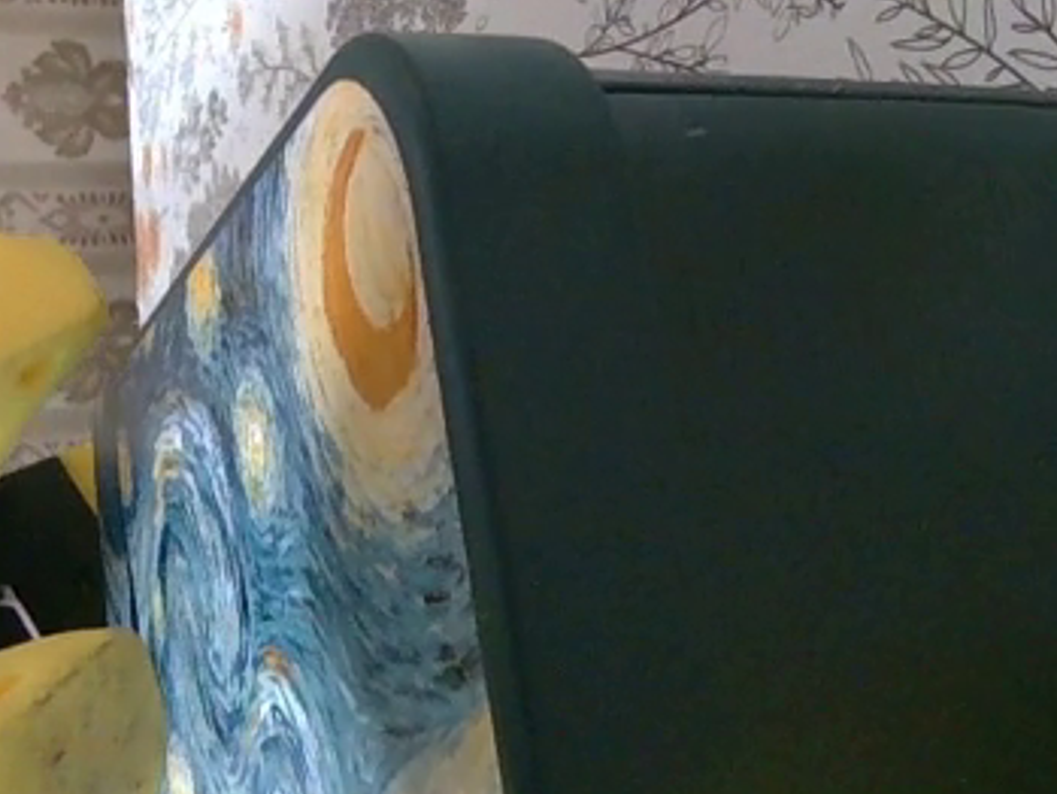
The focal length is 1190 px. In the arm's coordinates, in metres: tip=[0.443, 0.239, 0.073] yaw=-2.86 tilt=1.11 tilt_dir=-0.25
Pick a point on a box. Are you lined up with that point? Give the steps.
Box: at (858, 501)
Going straight down, the gripper lands at: (638, 677)
Gap right in the picture: about 0.013 m
Gap up in the picture: about 0.015 m
Picture right, in the arm's axes = (cos(yaw), sin(yaw)) = (cos(-2.86), sin(-2.86)) = (-0.961, -0.278)
Picture up, in the arm's axes = (-sin(yaw), cos(yaw)) = (0.278, -0.961)
Move = gap right * picture right + gap up * picture up = 0.013 * (-0.961, -0.278) + 0.015 * (0.278, -0.961) = (-0.008, -0.018) m
Goal = tip + move = (0.443, 0.239) + (-0.008, -0.018) = (0.435, 0.221) m
Distance to move = sqrt((-0.008)^2 + (-0.018)^2) = 0.01970 m
Lined up (within 0.02 m)? 0.01970 < 0.02, so yes
